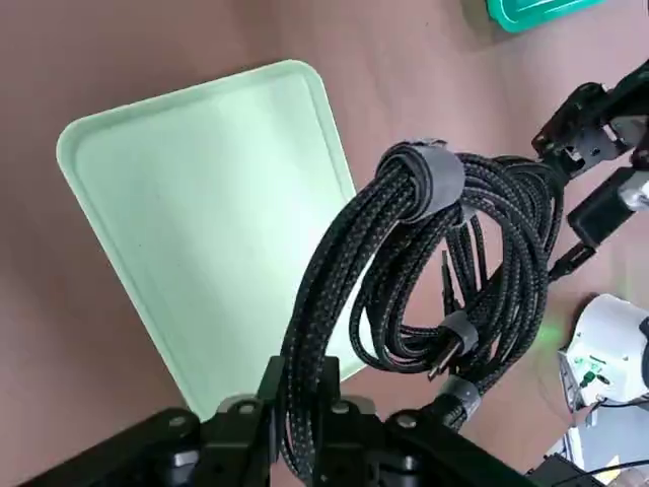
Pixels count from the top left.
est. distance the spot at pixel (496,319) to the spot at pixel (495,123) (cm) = 45
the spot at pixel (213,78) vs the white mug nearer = No white mug in this image.
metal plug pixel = (444,355)
